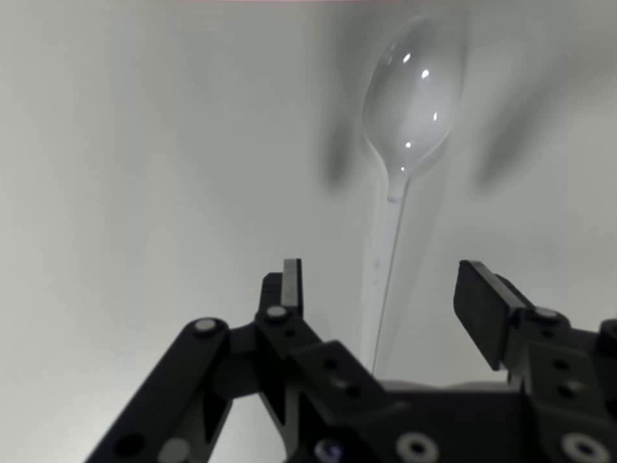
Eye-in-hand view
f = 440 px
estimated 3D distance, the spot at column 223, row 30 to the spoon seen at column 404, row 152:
9.0 cm
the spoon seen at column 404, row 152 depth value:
19.0 cm
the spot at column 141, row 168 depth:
18.9 cm
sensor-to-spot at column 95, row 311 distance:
20.6 cm
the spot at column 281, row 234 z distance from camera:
19.8 cm
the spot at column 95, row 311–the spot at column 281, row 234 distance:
9.6 cm
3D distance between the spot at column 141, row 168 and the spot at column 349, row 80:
9.6 cm
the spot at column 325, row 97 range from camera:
18.3 cm
